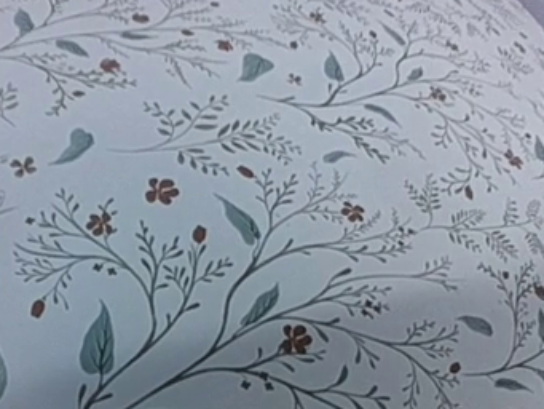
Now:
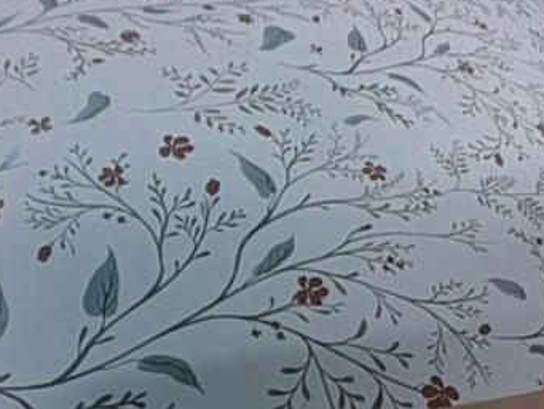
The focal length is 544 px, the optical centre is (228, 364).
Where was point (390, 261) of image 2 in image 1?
[368, 305]
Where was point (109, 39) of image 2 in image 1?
[89, 68]
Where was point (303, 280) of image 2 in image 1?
[288, 329]
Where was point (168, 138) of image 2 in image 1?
[153, 181]
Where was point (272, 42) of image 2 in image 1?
[251, 72]
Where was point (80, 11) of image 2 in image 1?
[58, 36]
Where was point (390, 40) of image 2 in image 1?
[365, 67]
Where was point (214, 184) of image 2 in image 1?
[201, 231]
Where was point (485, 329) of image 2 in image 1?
[455, 368]
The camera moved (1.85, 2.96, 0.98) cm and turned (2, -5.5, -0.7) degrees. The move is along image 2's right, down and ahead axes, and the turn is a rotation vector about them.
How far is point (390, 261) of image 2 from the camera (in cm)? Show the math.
Match in image 1: (368, 305)
Lens distortion: too large to triangulate
Estimated depth ≈ 24.9 cm
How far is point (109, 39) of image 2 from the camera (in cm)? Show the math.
Match in image 1: (89, 68)
Lens distortion: too large to triangulate
Estimated depth ≈ 26.9 cm
